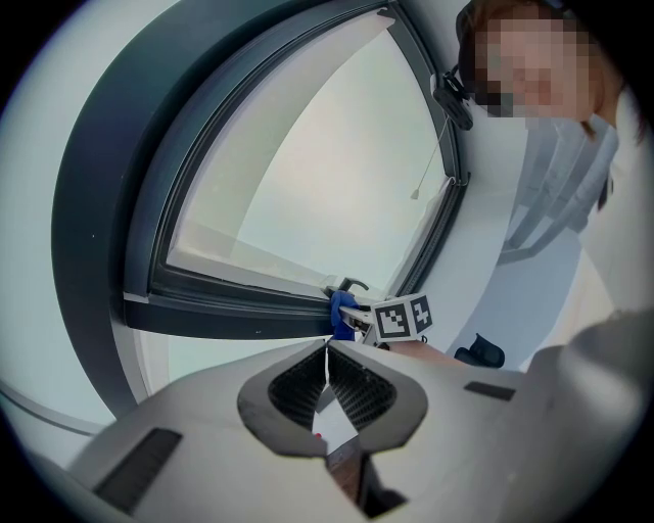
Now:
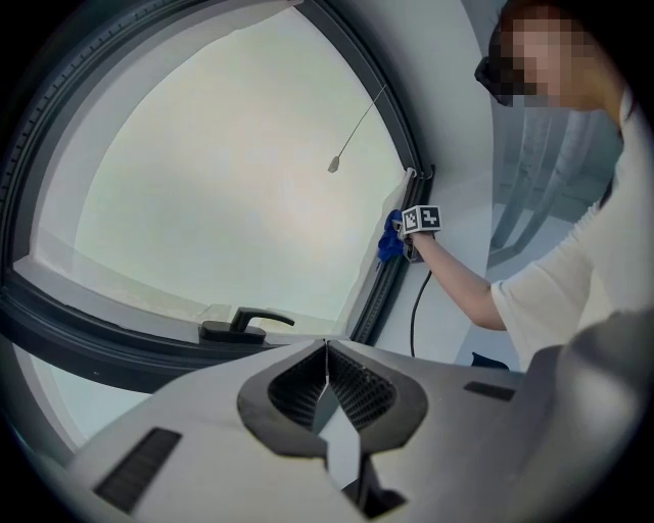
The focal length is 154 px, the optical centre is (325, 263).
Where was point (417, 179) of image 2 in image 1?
[455, 185]
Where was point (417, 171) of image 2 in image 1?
[456, 179]
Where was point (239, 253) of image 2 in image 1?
[350, 243]
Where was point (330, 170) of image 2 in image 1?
[412, 197]
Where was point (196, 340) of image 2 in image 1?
[326, 297]
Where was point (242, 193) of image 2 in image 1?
[358, 206]
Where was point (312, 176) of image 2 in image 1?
[391, 191]
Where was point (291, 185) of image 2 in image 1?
[381, 199]
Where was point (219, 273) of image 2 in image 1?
[338, 255]
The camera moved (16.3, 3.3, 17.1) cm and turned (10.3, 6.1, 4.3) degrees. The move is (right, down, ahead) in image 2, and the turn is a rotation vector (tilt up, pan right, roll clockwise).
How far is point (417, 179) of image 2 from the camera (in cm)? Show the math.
Same point in image 1: (455, 185)
Lens distortion: too large to triangulate
Depth by eye ≈ 54.6 cm
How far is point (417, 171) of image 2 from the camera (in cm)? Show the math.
Same point in image 1: (456, 179)
Lens distortion: too large to triangulate
Depth by eye ≈ 51.2 cm
